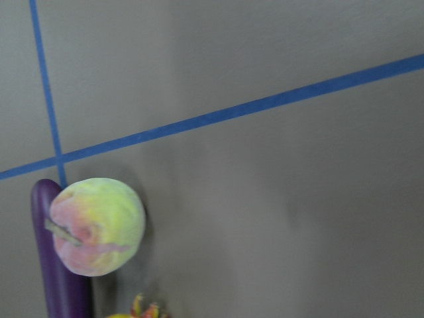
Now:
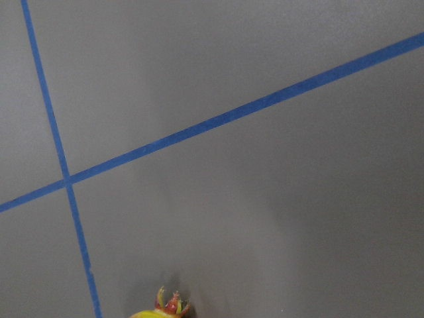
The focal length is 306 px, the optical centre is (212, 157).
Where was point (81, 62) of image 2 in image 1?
[81, 38]
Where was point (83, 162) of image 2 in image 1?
[74, 142]
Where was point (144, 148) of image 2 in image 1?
[136, 137]
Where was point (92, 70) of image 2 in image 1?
[91, 48]
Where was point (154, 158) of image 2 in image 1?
[145, 149]
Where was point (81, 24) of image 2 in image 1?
out of view
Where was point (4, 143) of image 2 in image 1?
out of view
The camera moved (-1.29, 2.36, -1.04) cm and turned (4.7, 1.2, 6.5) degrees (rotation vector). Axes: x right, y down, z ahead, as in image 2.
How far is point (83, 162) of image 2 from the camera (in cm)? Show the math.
In image 1: (74, 142)
Lens distortion: small
With the camera's turn undone = (74, 142) rotated by (-4.7, -1.2, -6.5) degrees = (67, 183)
Disparity in y = 183 - 162 = 21 px
Pixels from centre = 183 - 157 = 26 px
Depth = (focal length * move down - pixels from centre * move ahead) / disparity = (306 * 2.36 - 26 * (-1.04)) / 21 = (722.16 - (-27.04)) / 21 = 749.2 / 21 = 35.7 cm
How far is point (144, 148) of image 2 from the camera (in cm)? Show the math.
In image 1: (136, 137)
Lens distortion: small
With the camera's turn undone = (136, 137) rotated by (-4.7, -1.2, -6.5) degrees = (129, 171)
Disparity in y = 171 - 148 = 23 px
Pixels from centre = 171 - 157 = 14 px
Depth = (focal length * move down - pixels from centre * move ahead) / disparity = (306 * 2.36 - 14 * (-1.04)) / 23 = (722.16 - (-14.56)) / 23 = 736.72 / 23 = 32.0 cm
